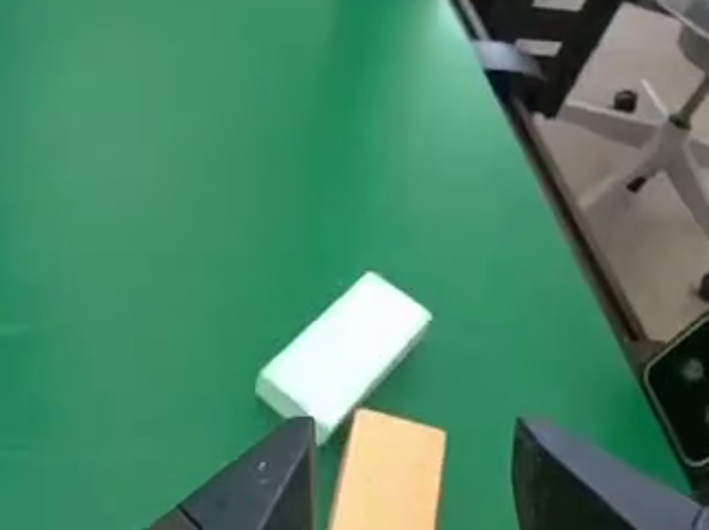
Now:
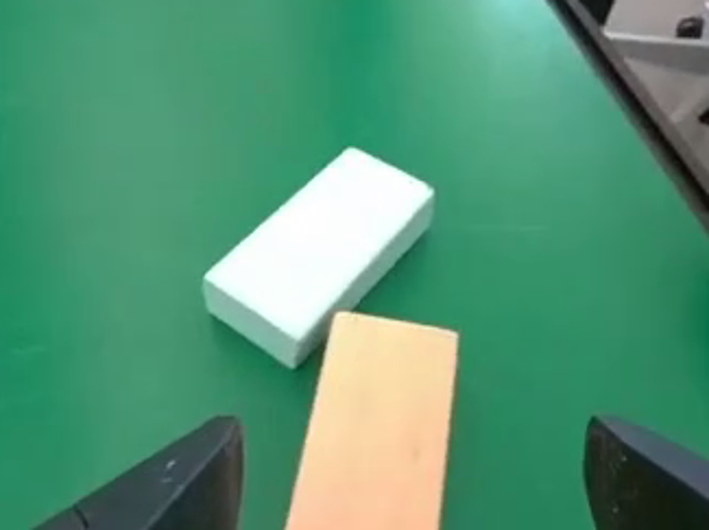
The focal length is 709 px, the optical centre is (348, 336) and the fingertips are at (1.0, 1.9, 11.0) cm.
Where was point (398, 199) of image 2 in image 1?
[404, 320]
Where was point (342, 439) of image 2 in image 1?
[362, 506]
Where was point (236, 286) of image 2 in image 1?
[284, 382]
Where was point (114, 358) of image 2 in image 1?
[182, 430]
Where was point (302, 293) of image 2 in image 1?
[333, 393]
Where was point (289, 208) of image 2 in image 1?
[322, 321]
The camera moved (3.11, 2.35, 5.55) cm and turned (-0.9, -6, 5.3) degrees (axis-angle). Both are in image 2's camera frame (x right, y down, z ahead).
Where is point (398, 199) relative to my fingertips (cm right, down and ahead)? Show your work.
Match in image 1: (404, 320)
Lens distortion: small
Without the rotation = (404, 320) rotated by (0.9, 6, -5.3) degrees = (477, 300)
Disparity in y = 300 - 199 = 101 px
Pixels from centre = 300 - 336 = -36 px
Depth = (focal length * move down - pixels from centre * move ahead) / disparity = (709 * 2.35 - (-36) * 5.55) / 101 = (1666.15 - (-199.8)) / 101 = 1865.95 / 101 = 18.5 cm
Right of the camera = (x - centre x) * depth / focal length = (398 - 348) * 18.5 / 709 = 1.3 cm
Down from the camera = (y - centre y) * depth / focal length = (199 - 336) * 18.5 / 709 = -3.6 cm
Offset = (right, down, depth) - fingertips = (1.3, -3.6, 18.5) - (1.0, 1.9, 11.0) = (0.3, -5.5, 7.5) cm
Between the fingers? no
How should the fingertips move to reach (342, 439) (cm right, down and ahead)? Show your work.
Match in image 1: (362, 506)
Lens distortion: small
Without the rotation = (362, 506) rotated by (0.9, 6, -5.3) degrees = (452, 490)
Disparity in x = 452 - 342 = 110 px
Pixels from centre = 452 - 348 = 104 px
Depth = (focal length * move right - pixels from centre * move ahead) / disparity = (709 * 3.11 - 104 * 5.55) / 110 = (2204.99 - 577.2) / 110 = 1627.79 / 110 = 14.8 cm
Right of the camera = (x - centre x) * depth / focal length = (342 - 348) * 14.8 / 709 = -0.1 cm
Down from the camera = (y - centre y) * depth / focal length = (439 - 336) * 14.8 / 709 = 2.2 cm
Offset = (right, down, depth) - fingertips = (-0.1, 2.2, 14.8) - (1.0, 1.9, 11.0) = (-1.1, 0.3, 3.8) cm
Between the fingers? no
